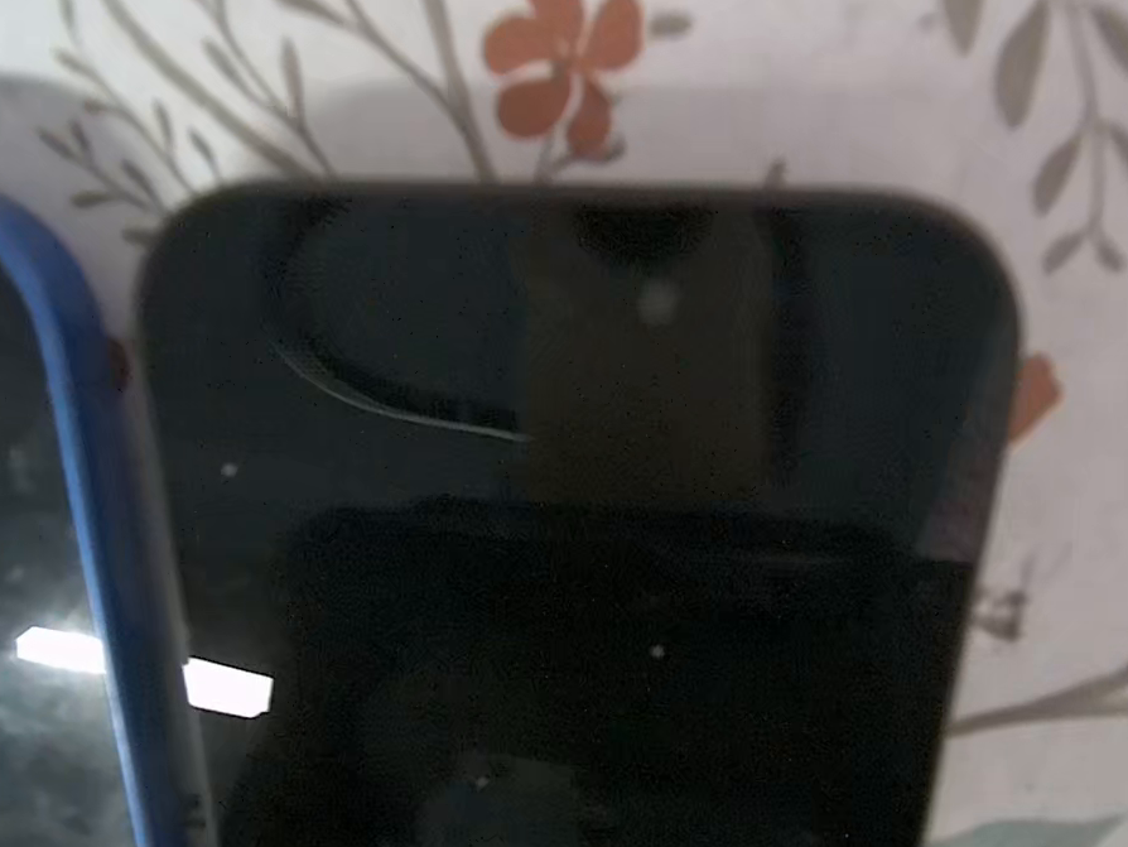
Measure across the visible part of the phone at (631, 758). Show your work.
Physical span ≈ 7.1 cm
Edge pixels: (200, 756), (935, 761)
Span in the image = √((935 - 200)² + (761 - 756)²) = 735 px
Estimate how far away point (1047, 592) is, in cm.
8.2
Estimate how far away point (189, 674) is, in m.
0.081
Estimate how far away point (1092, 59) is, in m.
0.067
